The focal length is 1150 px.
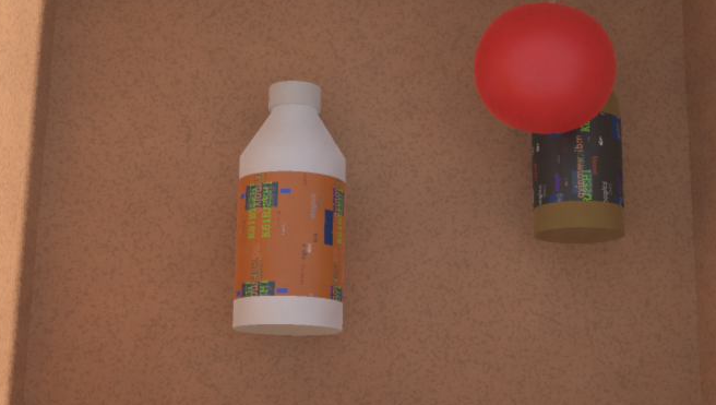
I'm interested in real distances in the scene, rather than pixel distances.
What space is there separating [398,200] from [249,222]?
0.338 ft

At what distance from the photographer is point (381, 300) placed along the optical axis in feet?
2.20

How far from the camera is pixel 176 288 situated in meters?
0.66

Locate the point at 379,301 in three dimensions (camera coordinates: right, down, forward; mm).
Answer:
(12, 58, 670)

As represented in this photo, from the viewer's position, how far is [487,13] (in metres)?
0.71

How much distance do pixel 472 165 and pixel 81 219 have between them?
0.766 ft

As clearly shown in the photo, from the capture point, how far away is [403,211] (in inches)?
26.84

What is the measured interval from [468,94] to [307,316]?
183 mm

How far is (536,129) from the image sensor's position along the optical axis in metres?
0.61

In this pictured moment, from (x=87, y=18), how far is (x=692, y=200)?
383mm

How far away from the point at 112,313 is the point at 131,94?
0.13 m

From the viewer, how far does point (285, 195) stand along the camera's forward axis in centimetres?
61.8

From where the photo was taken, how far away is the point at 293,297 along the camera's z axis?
0.61 m

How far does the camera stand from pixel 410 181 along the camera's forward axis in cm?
68.6

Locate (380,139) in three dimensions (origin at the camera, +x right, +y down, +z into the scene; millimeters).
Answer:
(13, -38, 690)

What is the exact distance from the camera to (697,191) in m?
0.68

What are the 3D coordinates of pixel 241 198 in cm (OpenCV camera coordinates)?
(-6.4, -0.2, 63.4)
